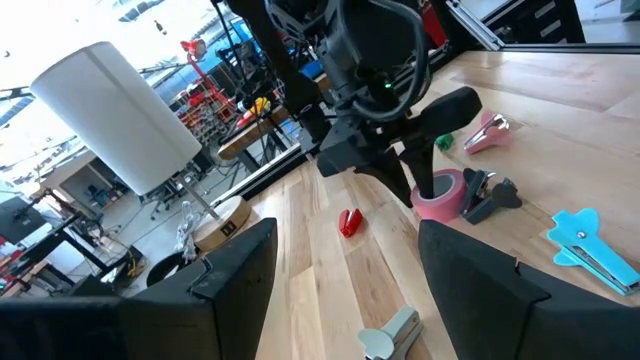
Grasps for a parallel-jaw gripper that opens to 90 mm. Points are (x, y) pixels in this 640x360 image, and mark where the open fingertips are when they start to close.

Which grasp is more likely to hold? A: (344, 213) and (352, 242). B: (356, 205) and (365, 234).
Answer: A

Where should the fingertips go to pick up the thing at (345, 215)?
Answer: [[335, 228], [365, 223]]

